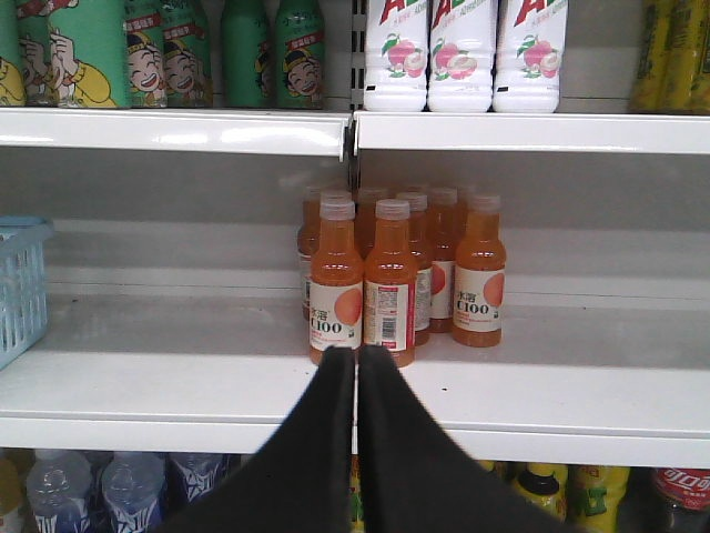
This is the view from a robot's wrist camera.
Tell me how far into the scene the spot at pixel (x=186, y=234) sits, measured from the camera.
Around 855mm.
Give me the depth of the spot at pixel (x=270, y=363).
The camera is 658mm from the spot at pixel (x=270, y=363).
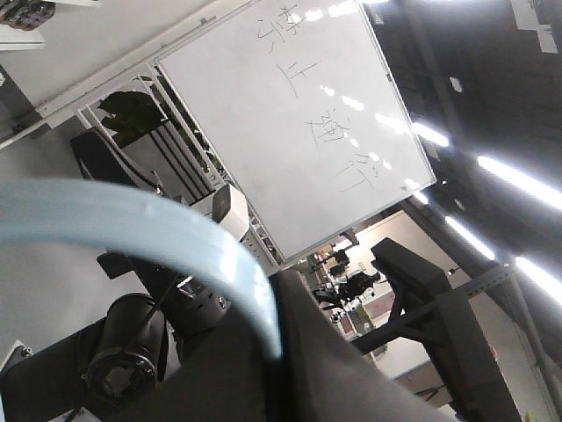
Tell me how far into the scene the spot at pixel (x=33, y=207) sits, measured from the camera.
Around 66mm.
Give me the depth of the spot at pixel (x=29, y=205).
The camera is 66mm from the spot at pixel (x=29, y=205).
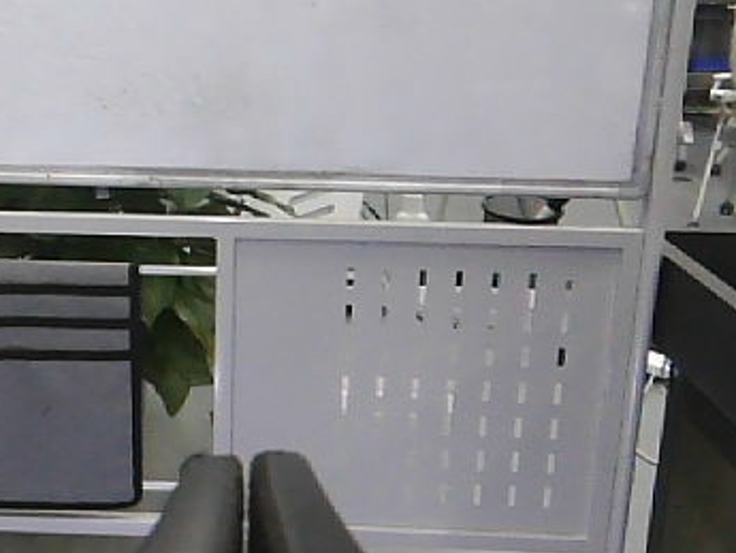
Tell me how far into the scene the spot at pixel (x=429, y=45) sits, measured from the camera.
Around 1074mm.
Give me the depth of the spot at pixel (x=444, y=511).
The camera is 1223mm from the spot at pixel (x=444, y=511).
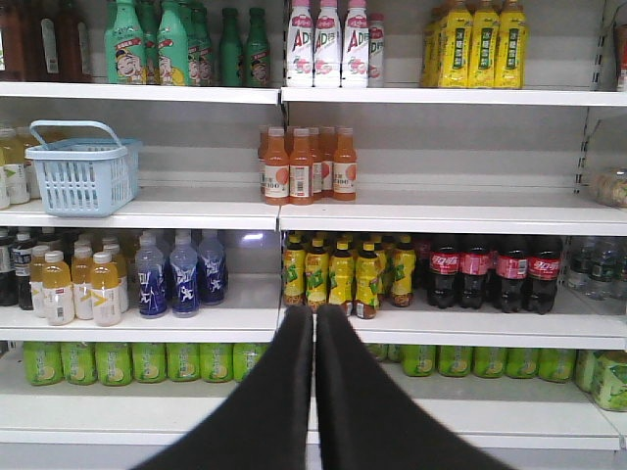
Tell me how far into the scene the spot at pixel (x=182, y=247) sits, measured from the camera.
Around 1253mm.
Give me the depth of the spot at pixel (x=147, y=207).
The camera is 1219mm from the spot at pixel (x=147, y=207).
